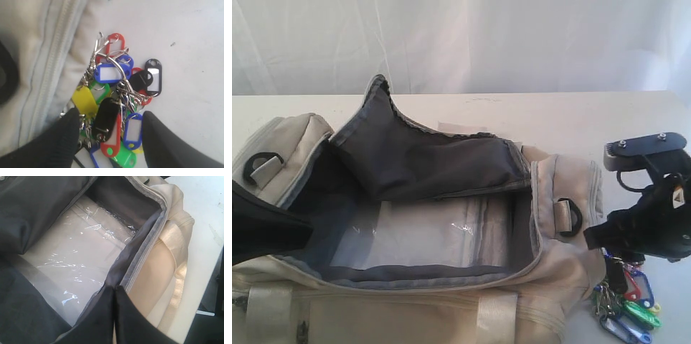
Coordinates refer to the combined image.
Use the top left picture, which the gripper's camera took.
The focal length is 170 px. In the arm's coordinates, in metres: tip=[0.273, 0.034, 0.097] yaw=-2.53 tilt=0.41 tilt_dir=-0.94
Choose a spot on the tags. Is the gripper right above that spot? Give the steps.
Tags: at (108, 74)
Where the gripper would land: (110, 109)
Gap right in the image: about -0.004 m
Gap up in the image: about 0.038 m
Image right, in the arm's axes = (cos(yaw), sin(yaw)) = (cos(-2.53), sin(-2.53)) = (-0.819, -0.574)
Image up, in the arm's axes = (-sin(yaw), cos(yaw)) = (0.574, -0.819)
Move = gap right * image right + gap up * image up = -0.004 * (-0.819, -0.574) + 0.038 * (0.574, -0.819) = (0.025, -0.029) m
Target = tip + move = (0.273, 0.034) + (0.025, -0.029) = (0.298, 0.005) m
Distance to move = sqrt(0.025^2 + (-0.029)^2) = 0.038 m
Lined up (within 0.02 m)? 0.038 >= 0.02, so no
